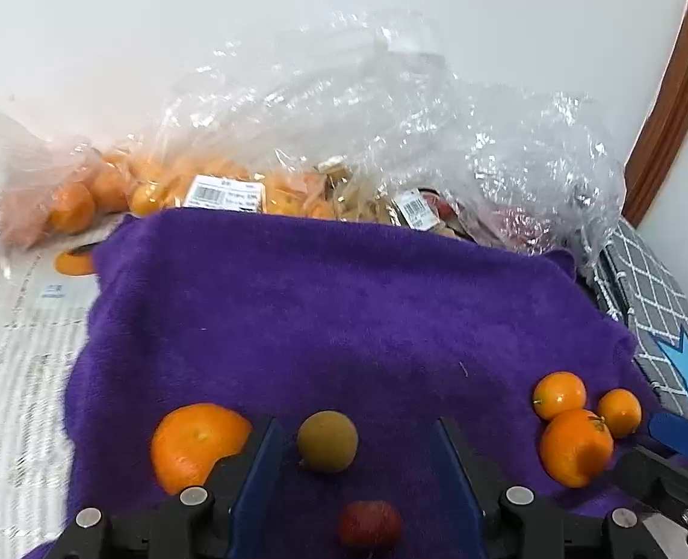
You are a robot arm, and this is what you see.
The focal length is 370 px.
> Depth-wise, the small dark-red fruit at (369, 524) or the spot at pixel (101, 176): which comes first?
The small dark-red fruit at (369, 524)
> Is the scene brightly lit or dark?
The scene is fairly brightly lit, with shiny reflections on the clear plastic bags.
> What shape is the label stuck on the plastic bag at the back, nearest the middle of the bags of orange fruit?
The label is roughly rectangular.
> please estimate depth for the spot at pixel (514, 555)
~5.3 cm
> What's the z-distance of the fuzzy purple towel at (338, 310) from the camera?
~22.5 cm
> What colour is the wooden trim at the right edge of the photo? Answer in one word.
Brown
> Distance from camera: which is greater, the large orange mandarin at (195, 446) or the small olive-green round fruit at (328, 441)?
The small olive-green round fruit
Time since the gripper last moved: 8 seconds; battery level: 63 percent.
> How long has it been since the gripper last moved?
It has been 8 seconds since the gripper last moved.
